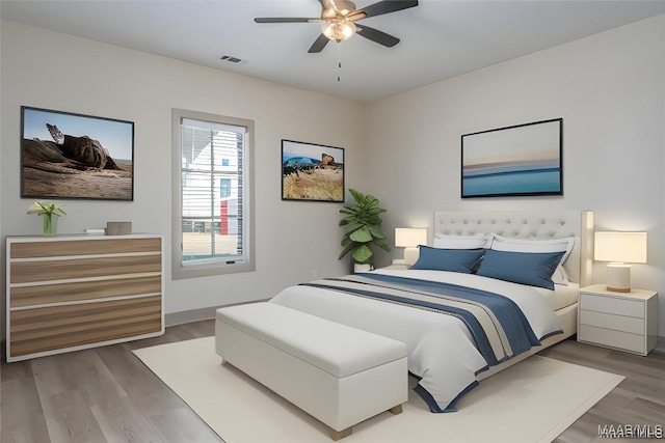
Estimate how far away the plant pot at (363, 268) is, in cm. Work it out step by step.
Edge pixels: (353, 267), (373, 267)
True span ≈ 27.7 cm
Apparent span = 373 - 353 = 20 px
Focal length ≈ 410 px
Distance = focal length * true span / apparent span = 410 * 27.7 / 20 = 567.9 cm
